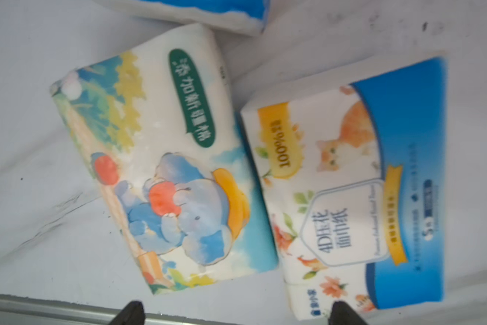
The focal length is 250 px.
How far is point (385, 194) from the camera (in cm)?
12.1
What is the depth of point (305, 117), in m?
0.115
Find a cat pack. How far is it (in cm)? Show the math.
Position in the image: (346, 131)
Opposite edges: (264, 201), (443, 173)
Apparent span = sqrt((443 - 264)**2 + (201 - 173)**2) = 181 px
Actual span ~ 8.6 cm
Depth = focal length * actual span / apparent span = 250 * 8.6 / 181 = 11.9 cm
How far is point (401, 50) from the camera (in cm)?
16.0
